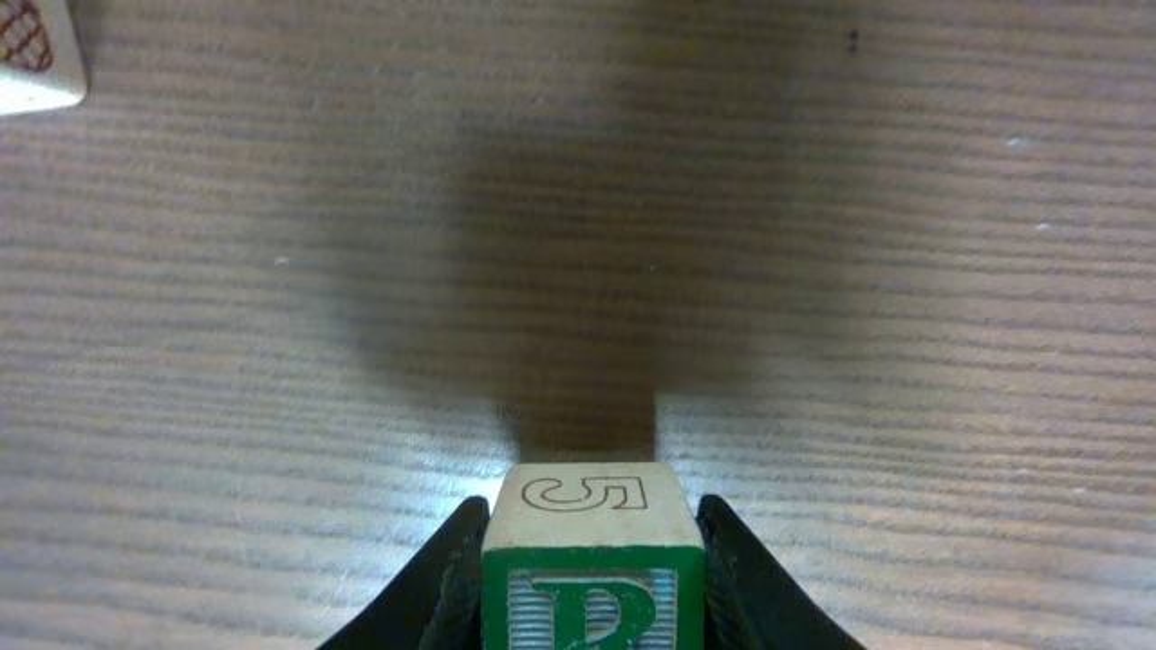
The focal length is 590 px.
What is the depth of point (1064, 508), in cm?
12.7
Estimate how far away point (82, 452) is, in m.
0.120
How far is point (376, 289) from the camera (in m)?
0.116
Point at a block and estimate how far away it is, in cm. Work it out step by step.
Pixel: (591, 547)
Edges: (483, 557), (703, 557)
Size in the image = 703 − 483 = 220 px
Real size ≈ 2.8 cm
Distance from the camera = focal length × real size / size in the image = 590 × 2.8 / 220 = 7.5 cm
